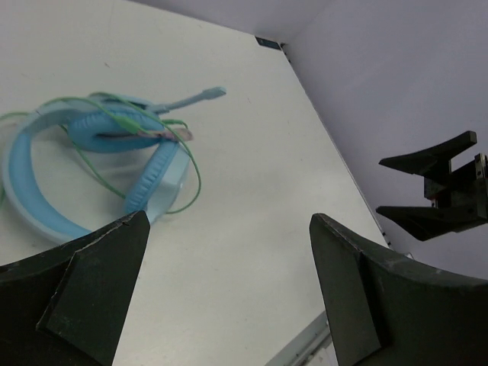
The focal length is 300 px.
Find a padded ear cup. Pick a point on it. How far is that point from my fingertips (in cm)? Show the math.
Where the fingertips would meet: pixel (227, 219), depth ~ 14.9 cm
Padded ear cup: pixel (148, 182), depth ~ 34.9 cm
Ahead = object depth - fingertip depth = 34.9 - 14.9 = 20.0 cm
Right of the fingertips ~ -10.0 cm
Down from the fingertips ~ -2.1 cm
Distance = sqrt(ahead**2 + right**2 + down**2) = sqrt(20.0**2 + (-10.0)**2 + (-2.1)**2) = 22.5 cm
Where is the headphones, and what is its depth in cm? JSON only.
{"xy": [104, 122], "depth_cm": 34.7}
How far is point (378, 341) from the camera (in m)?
0.08
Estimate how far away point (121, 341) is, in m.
0.34
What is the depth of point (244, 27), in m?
0.81
